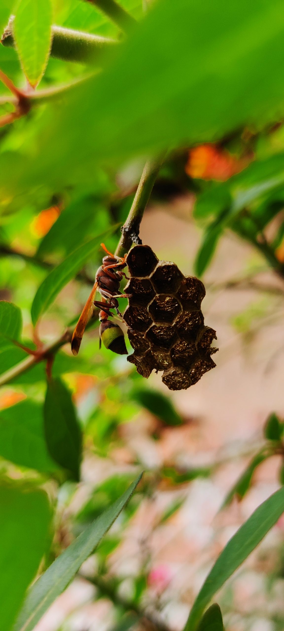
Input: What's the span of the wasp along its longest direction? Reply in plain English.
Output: The span of the wasp along its longest direction is 0.7 in.
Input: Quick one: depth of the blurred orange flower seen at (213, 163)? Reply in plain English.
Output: The blurred orange flower seen at (213, 163) is at a depth of 9.1 in.
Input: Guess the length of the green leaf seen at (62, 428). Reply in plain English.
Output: The longest side of the green leaf seen at (62, 428) is approximately 1.0 in.
